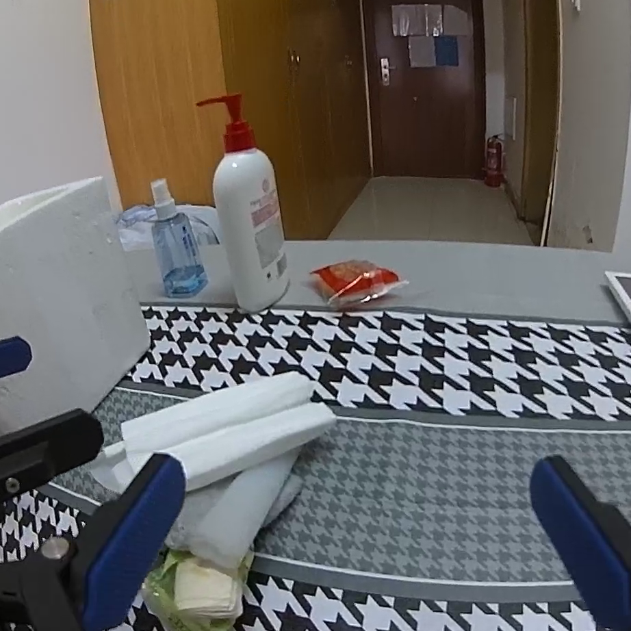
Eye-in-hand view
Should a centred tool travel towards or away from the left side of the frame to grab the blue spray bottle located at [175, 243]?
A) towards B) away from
A)
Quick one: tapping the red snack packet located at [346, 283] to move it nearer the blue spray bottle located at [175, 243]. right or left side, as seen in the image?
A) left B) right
B)
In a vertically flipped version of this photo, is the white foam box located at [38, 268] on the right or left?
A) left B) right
A)
